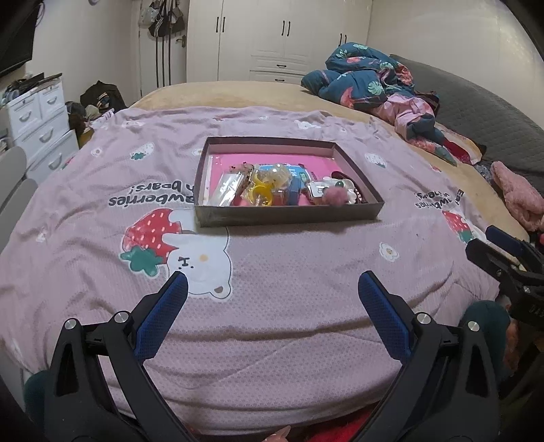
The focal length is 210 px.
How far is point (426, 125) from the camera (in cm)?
72.3
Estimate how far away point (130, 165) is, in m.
0.356
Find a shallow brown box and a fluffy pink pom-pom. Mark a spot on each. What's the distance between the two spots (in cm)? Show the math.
Shallow brown box: pixel (210, 215), depth ≈ 26.9 cm
Fluffy pink pom-pom: pixel (335, 195), depth ≈ 28.8 cm
Offset in the image plane ≈ 17.4 cm
Depth offset = 28.8 - 26.9 = 1.9 cm
Total distance = √(offset in the image plane² + depth offset²) = √(17.4² + 1.9²) = 17.5 cm
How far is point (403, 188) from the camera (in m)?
0.415
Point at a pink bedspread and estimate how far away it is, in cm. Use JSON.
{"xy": [272, 341], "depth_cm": 17.7}
